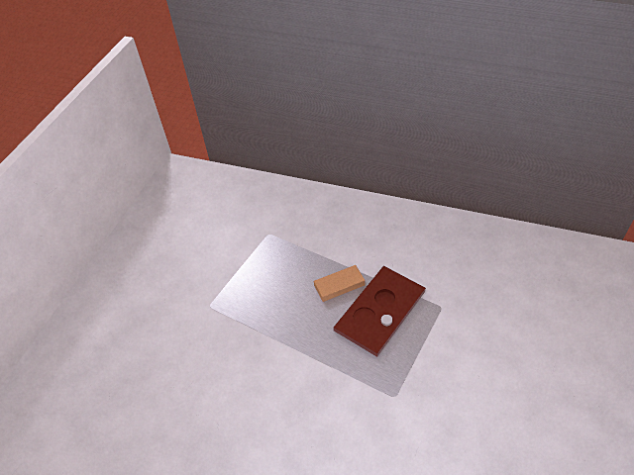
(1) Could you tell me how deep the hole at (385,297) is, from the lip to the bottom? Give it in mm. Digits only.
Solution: 10
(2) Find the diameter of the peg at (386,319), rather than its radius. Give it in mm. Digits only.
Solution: 22
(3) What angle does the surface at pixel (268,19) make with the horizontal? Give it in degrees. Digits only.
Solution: 90
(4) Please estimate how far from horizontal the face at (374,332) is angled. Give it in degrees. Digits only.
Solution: 0
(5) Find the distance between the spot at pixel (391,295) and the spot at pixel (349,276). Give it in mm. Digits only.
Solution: 95
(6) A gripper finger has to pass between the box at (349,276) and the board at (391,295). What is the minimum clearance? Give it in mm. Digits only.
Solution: 9
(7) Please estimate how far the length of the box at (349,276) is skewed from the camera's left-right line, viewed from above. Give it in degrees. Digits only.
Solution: 23
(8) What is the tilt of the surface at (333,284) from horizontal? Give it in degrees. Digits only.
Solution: 0
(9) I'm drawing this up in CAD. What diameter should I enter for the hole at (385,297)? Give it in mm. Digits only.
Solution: 42
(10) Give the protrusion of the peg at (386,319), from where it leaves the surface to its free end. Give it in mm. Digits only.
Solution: 6
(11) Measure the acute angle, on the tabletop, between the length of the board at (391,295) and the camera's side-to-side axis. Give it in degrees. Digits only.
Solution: 53
